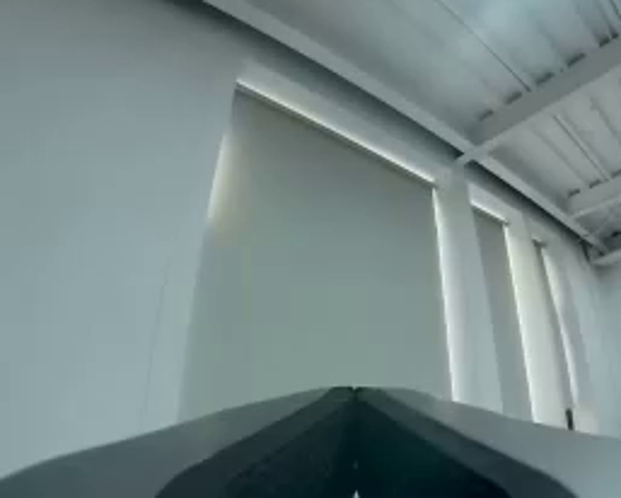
Is distance camera to the point at (428, 122) smaller than 3ft? Return a boolean.

False

If I drew a straight line from the point at (465, 102) to the point at (600, 271), how long would it be? A rough figure will do.

11ft

Can you tell how far the point at (600, 136) is from the camera? A rough figure will do.

8ft

Given the point at (143, 315) and the point at (344, 165), return the one farther from the camera.

The point at (344, 165)

